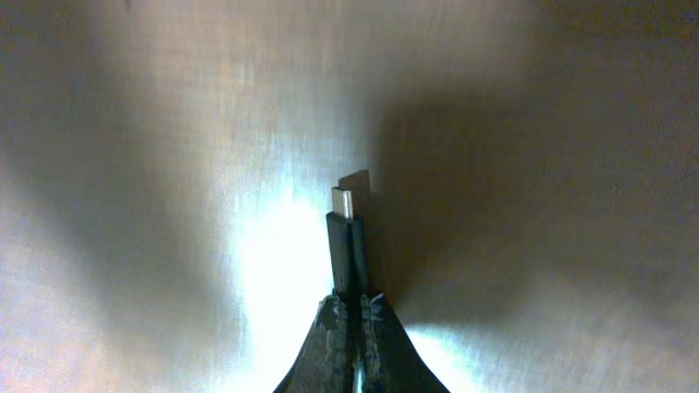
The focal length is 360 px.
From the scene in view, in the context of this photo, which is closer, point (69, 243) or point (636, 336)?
point (636, 336)

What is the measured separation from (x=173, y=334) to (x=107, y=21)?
0.091 metres

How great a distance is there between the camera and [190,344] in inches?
4.36

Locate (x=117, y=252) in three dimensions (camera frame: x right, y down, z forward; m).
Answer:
(-0.070, 0.018, 0.108)

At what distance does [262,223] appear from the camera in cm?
9.4

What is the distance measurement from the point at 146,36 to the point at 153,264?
64mm

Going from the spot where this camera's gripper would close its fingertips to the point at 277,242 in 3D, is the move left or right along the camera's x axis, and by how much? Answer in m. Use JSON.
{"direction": "left", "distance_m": 0.018}

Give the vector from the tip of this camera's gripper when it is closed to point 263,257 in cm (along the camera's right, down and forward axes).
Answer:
(-2.2, -1.8, 0.2)

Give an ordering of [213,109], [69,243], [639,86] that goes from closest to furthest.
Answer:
[639,86] < [213,109] < [69,243]

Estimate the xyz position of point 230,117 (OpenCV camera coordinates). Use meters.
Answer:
(-0.029, -0.019, 0.089)

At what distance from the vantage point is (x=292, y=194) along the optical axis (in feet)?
0.296

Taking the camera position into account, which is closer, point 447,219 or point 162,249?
point 447,219

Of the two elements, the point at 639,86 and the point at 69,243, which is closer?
the point at 639,86

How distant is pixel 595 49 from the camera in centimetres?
6.9

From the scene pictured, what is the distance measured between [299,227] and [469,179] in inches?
1.70

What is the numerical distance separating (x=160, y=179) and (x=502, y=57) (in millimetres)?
91

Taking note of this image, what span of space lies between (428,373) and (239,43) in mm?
81

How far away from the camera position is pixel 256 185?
0.092 meters

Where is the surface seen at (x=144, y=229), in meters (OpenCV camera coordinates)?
(-0.059, 0.010, 0.103)

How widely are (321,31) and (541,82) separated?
48mm

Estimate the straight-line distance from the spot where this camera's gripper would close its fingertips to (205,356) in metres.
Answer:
0.049

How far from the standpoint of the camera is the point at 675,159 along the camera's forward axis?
0.231 feet

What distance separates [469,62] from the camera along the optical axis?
0.243 feet

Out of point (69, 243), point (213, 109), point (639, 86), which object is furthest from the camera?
point (69, 243)

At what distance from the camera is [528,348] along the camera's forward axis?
8.7cm

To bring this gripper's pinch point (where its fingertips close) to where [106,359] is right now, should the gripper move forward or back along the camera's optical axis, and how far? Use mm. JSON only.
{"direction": "forward", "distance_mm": 26}

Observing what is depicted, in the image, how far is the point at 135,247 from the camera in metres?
0.106
